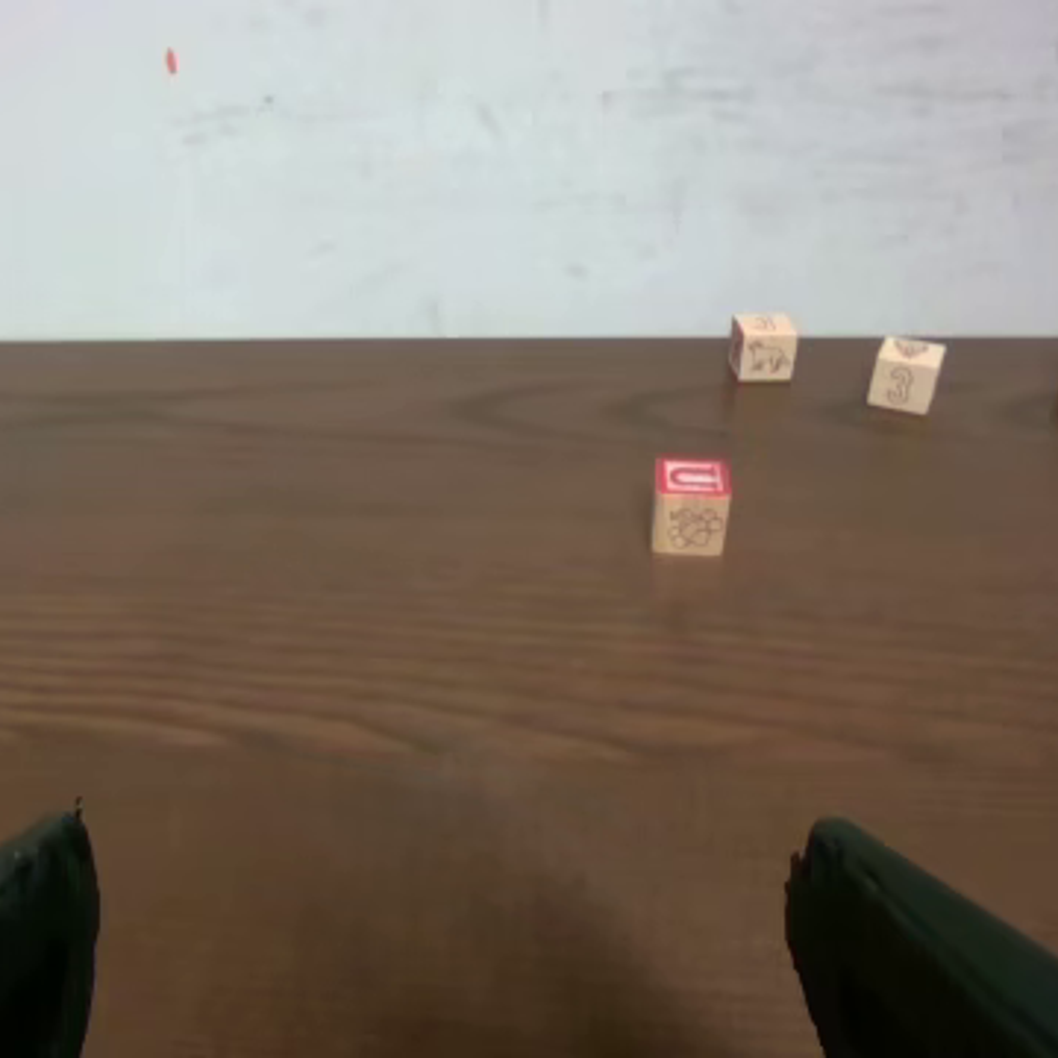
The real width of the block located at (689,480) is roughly 3.0 centimeters.
